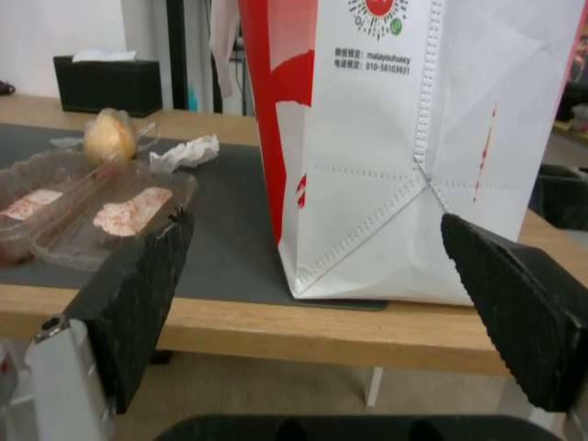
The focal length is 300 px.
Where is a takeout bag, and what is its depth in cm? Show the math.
Pixel: (416, 152)
Edges: (261, 153), (542, 153)
Span in the image = 542 - 261 = 281 px
Real span ≈ 24.1 cm
Depth = focal length · real span / span in the image = 300 · 24.1 / 281 = 25.7 cm
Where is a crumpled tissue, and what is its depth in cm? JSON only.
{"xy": [184, 152], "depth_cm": 49.3}
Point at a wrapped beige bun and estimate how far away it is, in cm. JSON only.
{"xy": [109, 138], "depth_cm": 47.8}
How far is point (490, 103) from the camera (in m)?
0.228
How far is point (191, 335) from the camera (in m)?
0.251
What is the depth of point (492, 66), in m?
0.220
